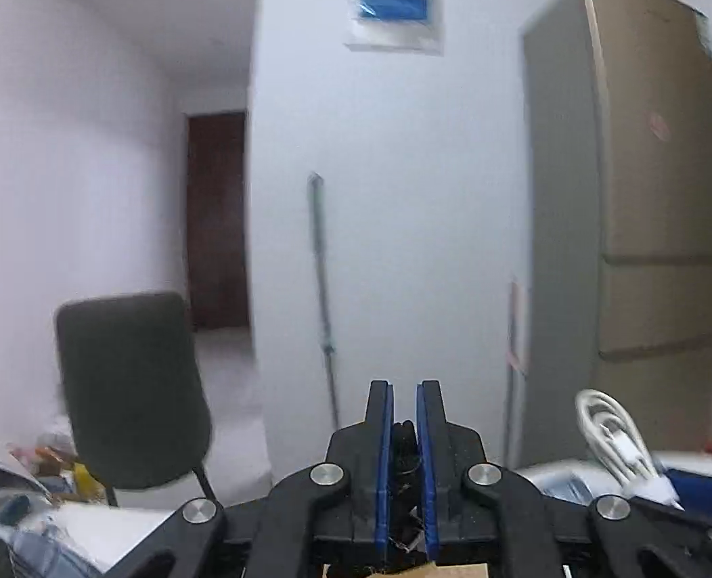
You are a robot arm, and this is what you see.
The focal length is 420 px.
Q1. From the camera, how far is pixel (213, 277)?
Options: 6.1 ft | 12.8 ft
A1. 12.8 ft

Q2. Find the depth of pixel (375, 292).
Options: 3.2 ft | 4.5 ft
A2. 4.5 ft

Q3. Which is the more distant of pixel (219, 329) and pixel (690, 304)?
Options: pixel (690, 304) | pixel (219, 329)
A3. pixel (219, 329)

